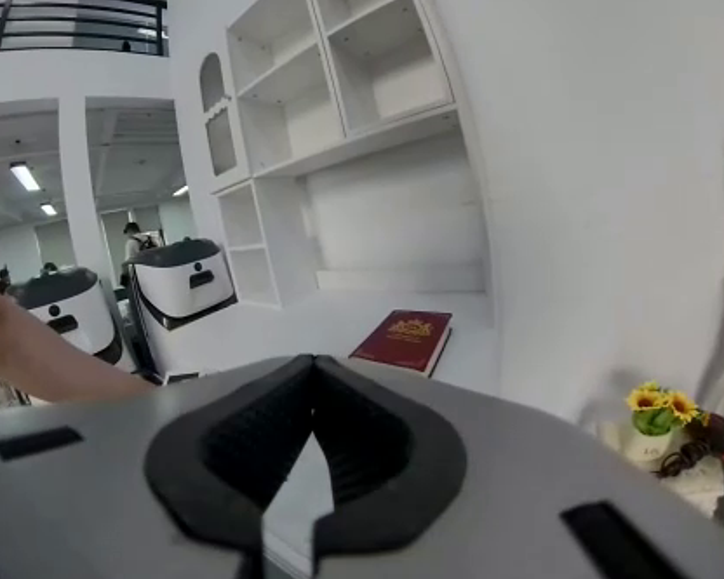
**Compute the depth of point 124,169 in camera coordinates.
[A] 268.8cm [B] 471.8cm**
[A] 268.8cm

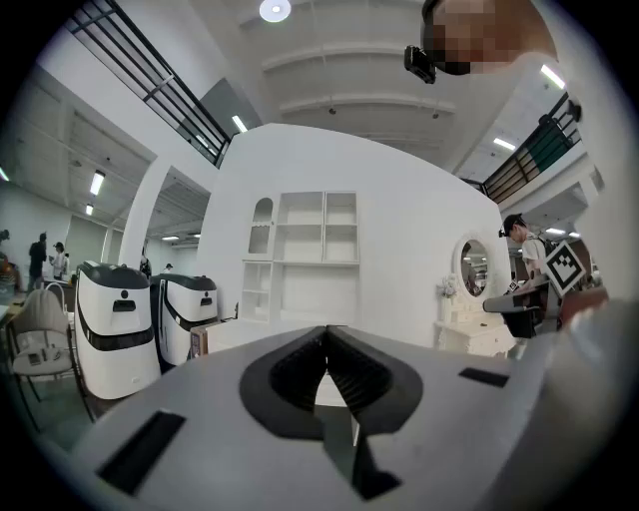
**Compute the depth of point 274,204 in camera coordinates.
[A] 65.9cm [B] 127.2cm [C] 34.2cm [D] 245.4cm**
[B] 127.2cm

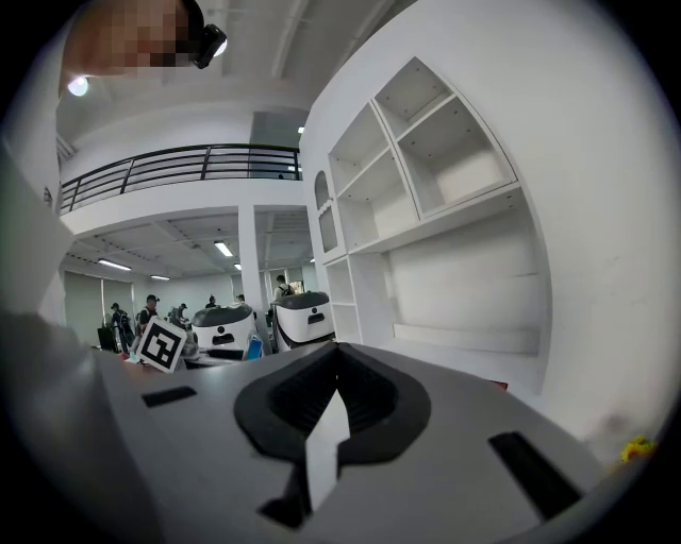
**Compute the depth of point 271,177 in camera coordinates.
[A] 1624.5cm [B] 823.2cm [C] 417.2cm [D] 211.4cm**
[D] 211.4cm

